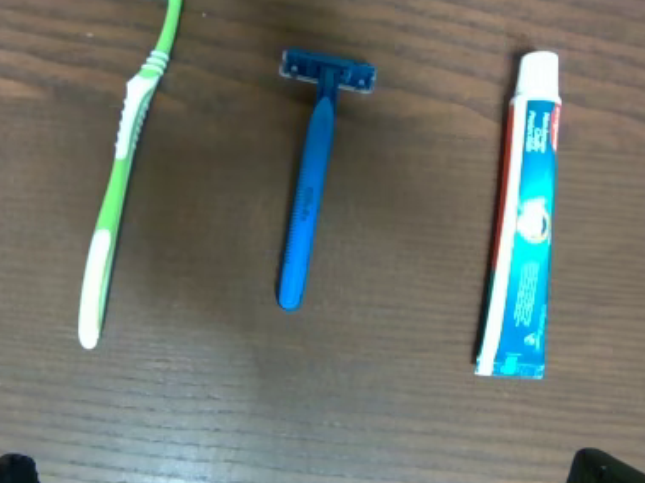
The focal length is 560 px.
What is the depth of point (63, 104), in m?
0.242
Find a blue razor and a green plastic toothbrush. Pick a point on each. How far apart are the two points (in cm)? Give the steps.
Blue razor: pixel (313, 68), depth ~ 24.3 cm
Green plastic toothbrush: pixel (136, 104), depth ~ 23.4 cm
Offset in the image plane ~ 7.8 cm
Depth offset = 24.3 - 23.4 = 0.9 cm
Straight-line distance = sqrt(offset in the image plane**2 + depth offset**2) = sqrt(7.8**2 + 0.9**2) = 7.9 cm
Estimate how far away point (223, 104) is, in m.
0.248
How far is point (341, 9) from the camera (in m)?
0.255
